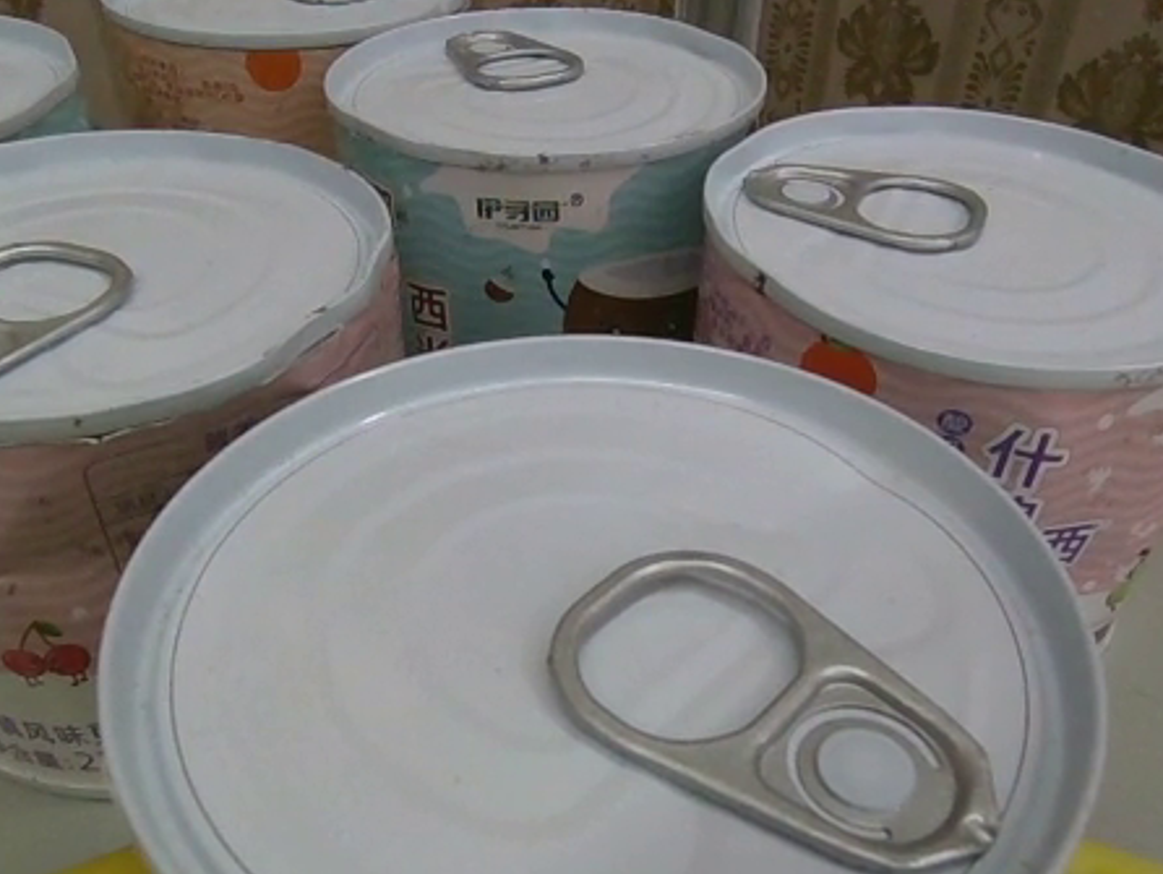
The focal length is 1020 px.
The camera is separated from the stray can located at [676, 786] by 6.8 cm.
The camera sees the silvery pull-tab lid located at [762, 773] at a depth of 6.8 cm.
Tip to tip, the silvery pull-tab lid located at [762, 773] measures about 3.3 cm.
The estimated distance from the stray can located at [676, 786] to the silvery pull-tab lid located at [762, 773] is 0.6 cm.
